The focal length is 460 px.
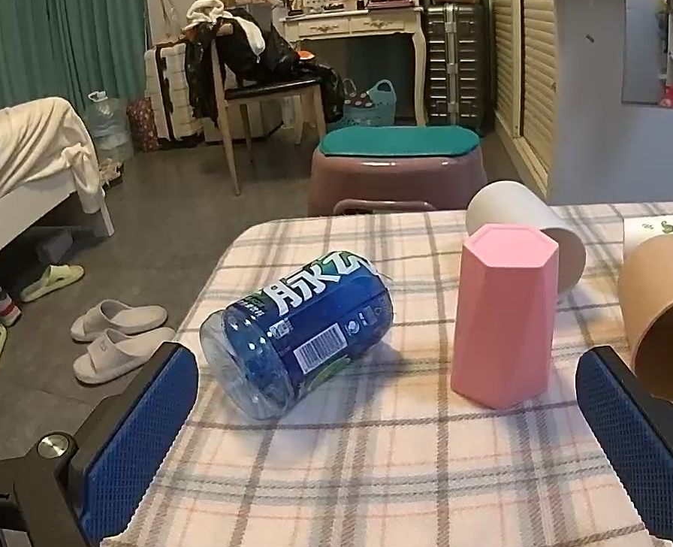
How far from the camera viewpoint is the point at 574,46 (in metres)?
1.006

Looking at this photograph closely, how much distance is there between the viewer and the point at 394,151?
810 millimetres

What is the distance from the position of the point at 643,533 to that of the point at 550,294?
0.140m

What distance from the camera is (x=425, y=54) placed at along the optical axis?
211.0cm

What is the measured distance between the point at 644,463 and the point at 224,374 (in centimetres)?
23.5

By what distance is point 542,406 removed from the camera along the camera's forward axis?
0.822 ft

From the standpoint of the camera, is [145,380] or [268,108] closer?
[145,380]

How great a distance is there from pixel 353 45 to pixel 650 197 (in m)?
1.797

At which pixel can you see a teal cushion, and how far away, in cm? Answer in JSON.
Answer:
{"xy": [400, 142], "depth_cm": 84.2}

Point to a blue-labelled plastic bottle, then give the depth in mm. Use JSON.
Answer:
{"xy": [300, 333], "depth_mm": 257}

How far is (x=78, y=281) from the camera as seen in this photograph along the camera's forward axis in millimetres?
1442

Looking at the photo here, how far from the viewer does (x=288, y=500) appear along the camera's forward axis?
0.225 metres

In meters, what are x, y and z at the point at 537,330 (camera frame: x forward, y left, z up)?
(0.231, -0.107, -0.033)

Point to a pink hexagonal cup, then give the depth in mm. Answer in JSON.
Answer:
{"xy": [499, 315], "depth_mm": 230}

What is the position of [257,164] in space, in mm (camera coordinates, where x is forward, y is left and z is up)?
(2244, 401, 532)

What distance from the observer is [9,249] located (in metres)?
1.607

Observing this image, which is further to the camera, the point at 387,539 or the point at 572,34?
the point at 572,34

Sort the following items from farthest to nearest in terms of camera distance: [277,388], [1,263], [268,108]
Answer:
[268,108], [1,263], [277,388]

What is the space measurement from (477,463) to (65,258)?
1789mm

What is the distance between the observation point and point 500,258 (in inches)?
8.84
